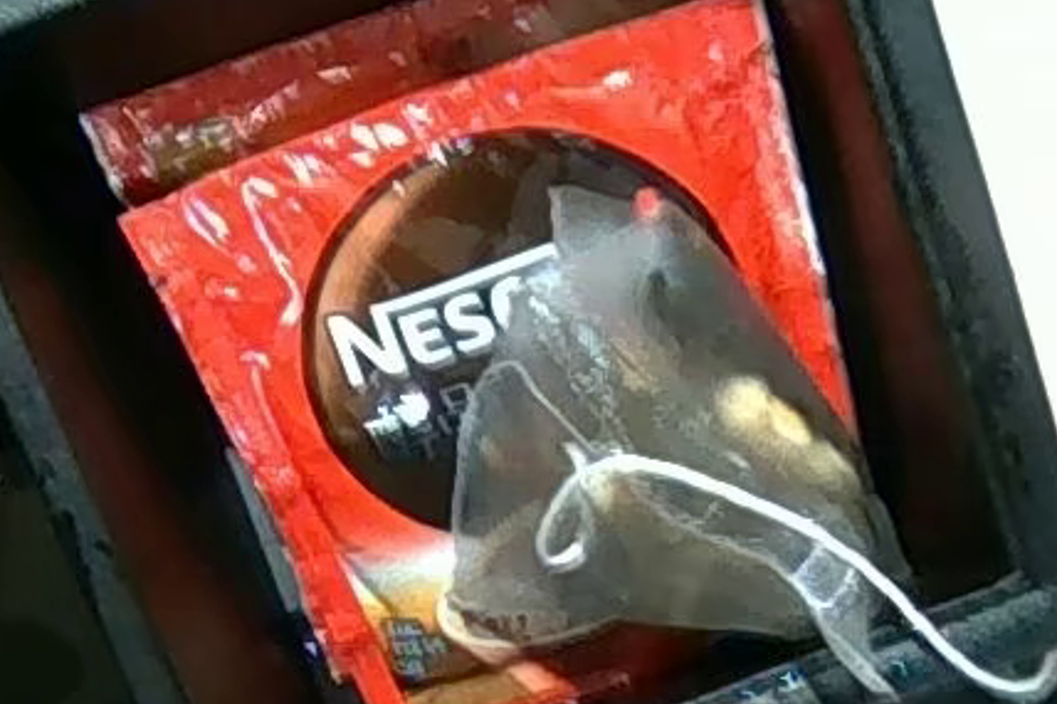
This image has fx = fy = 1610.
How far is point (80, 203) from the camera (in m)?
0.153
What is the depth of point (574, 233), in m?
0.154
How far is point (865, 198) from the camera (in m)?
0.148
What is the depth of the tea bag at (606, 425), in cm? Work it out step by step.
Real size ≈ 3.9 cm
Endpoints: (465, 413), (856, 448)
Size in the image = √((856 - 465)² + (448 - 413)²) = 393 px
Distance = focal length · real size / size in the image = 1610 · 3.9 / 393 = 16.0 cm
